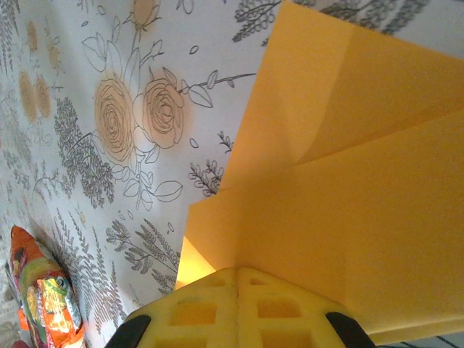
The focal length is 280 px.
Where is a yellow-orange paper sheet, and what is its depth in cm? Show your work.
Pixel: (338, 201)
Edge pixels: (319, 293), (397, 40)
Apparent size = √((397 − 319)² + (293 − 40)²) = 265 px
Real size ≈ 5.9 cm
Depth = focal length × real size / apparent size = 280 × 5.9 / 265 = 6.2 cm
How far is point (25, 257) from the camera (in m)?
0.255
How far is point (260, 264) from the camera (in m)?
0.083
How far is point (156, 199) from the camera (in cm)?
12.2
